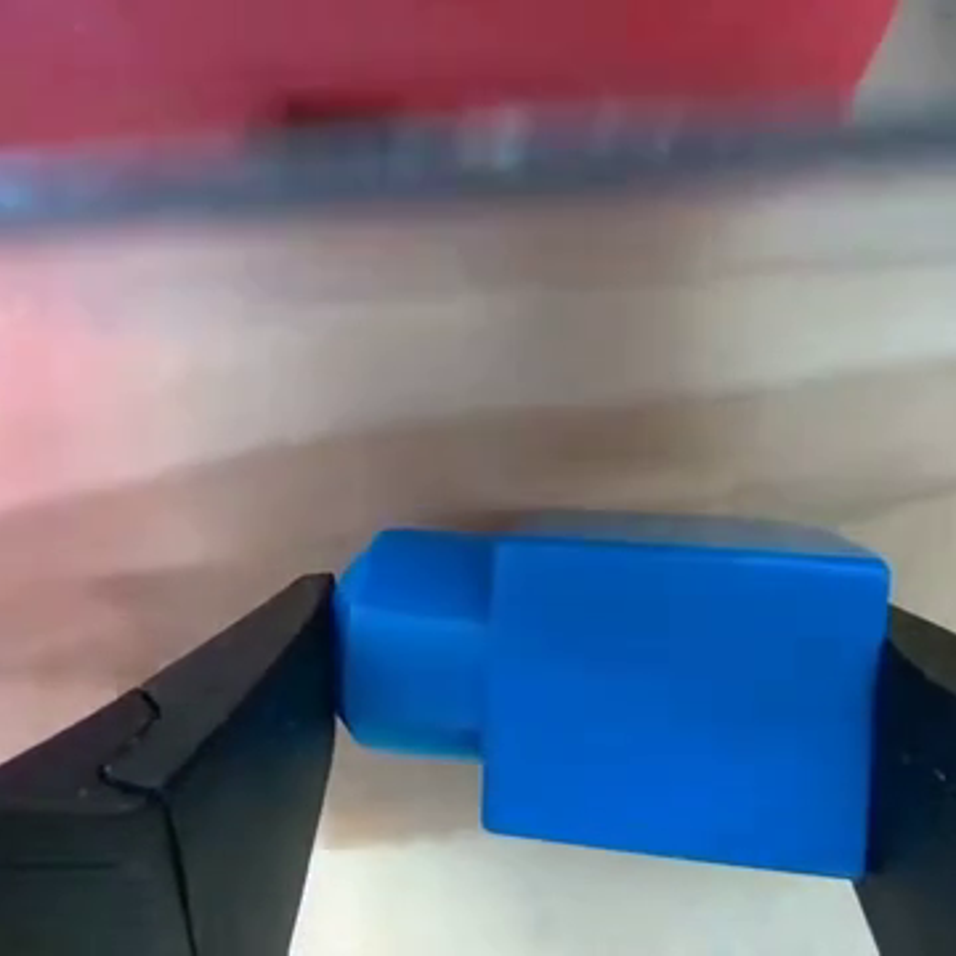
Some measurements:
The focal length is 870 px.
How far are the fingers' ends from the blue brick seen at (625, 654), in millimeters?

It measures 24 millimeters.

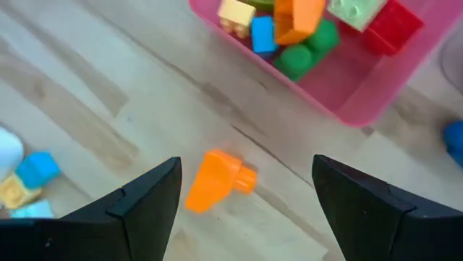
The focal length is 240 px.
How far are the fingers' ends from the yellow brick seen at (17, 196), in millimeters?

It measures 317 millimeters.

